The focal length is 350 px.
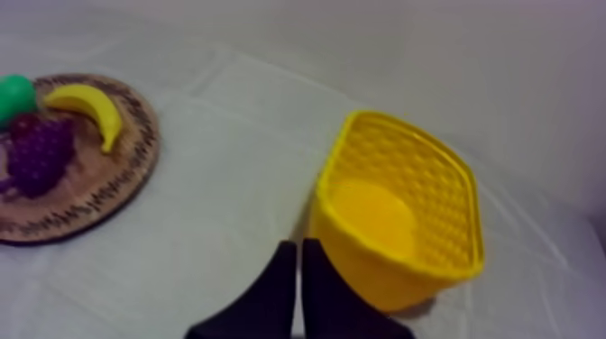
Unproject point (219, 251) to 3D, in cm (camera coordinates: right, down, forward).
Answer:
(-9.6, 8.4, 34.6)

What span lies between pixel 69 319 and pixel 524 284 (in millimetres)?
579

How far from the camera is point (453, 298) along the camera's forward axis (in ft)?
1.28

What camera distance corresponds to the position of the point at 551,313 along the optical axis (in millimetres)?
415

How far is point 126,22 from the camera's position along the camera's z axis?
0.61 m

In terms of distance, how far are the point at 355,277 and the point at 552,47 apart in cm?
55.8

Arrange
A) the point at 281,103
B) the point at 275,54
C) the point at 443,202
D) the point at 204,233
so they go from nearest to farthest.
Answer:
the point at 204,233 → the point at 443,202 → the point at 281,103 → the point at 275,54

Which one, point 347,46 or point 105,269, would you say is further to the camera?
point 347,46

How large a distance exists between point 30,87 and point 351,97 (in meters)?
0.54

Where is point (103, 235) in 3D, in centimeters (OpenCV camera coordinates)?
(-21.5, 6.7, 30.9)

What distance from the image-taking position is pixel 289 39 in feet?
2.02

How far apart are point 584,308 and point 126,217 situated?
0.71 meters

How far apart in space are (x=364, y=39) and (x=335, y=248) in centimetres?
42.7

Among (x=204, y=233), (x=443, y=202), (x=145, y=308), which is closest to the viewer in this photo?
(x=145, y=308)

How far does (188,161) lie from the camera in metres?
0.42

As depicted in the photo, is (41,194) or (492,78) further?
(492,78)

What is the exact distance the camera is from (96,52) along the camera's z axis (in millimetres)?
516

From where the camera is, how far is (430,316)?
1.193ft

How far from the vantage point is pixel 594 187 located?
2.106ft

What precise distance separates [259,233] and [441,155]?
250mm

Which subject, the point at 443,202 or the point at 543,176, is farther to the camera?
the point at 543,176

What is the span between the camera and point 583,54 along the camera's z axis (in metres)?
0.50

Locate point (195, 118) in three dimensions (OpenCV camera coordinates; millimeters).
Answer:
(-168, -75, 479)
